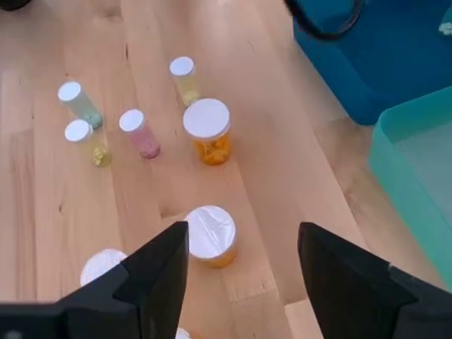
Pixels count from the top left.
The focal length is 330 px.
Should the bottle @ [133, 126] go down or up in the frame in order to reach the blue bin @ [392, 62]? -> Up
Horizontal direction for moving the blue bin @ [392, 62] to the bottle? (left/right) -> Left
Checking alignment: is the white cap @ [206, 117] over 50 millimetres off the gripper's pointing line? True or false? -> False
